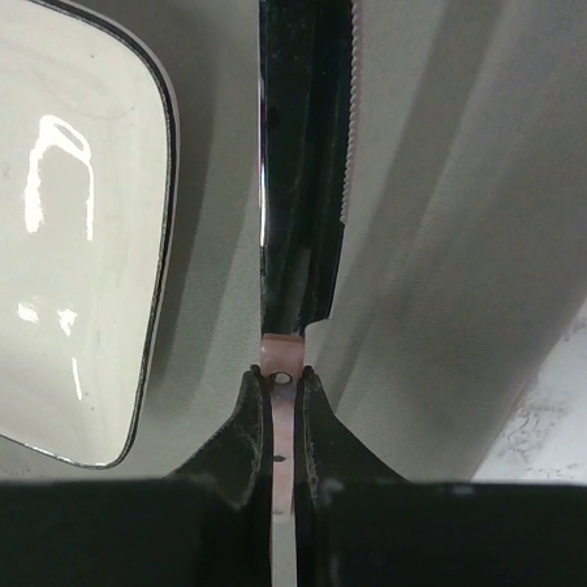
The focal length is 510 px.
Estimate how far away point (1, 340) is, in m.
0.20
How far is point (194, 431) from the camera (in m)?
0.21
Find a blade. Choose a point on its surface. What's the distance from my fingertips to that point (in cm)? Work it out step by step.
Where the fingertips would meet: pixel (287, 384), depth ≈ 14.9 cm
Blade: pixel (306, 38), depth ≈ 9.5 cm
Ahead = object depth - fingertip depth = 9.5 - 14.9 = -5.4 cm
Right of the fingertips ≈ 0.4 cm
Down from the fingertips ≈ -7.2 cm
Total distance = √(ahead² + right² + down²) = √((-5.4)² + 0.4² + (-7.2)²) = 9.0 cm
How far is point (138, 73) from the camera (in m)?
0.12
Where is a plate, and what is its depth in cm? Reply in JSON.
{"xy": [29, 156], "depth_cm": 15.9}
